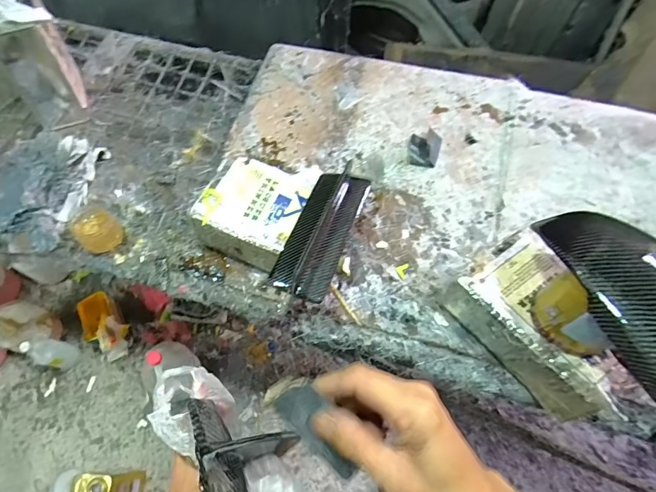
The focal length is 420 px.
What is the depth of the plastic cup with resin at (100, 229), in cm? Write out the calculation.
Endpoints: (79, 212), (116, 248)
Physical span ≈ 10.1 cm
Apparent span = √((116 − 79)² + (248 − 212)²) = 52 px
Distance = focal length × physical span / apparent span = 420 × 10.1 / 52 = 81.6 cm
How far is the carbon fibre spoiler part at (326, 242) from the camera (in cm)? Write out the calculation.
Endpoints: (348, 166), (287, 290)
Physical span ≈ 22.8 cm
Apparent span = √((348 − 287)² + (290 − 166)²) = 138 px
Distance = focal length × physical span / apparent span = 420 × 22.8 / 138 = 69.4 cm
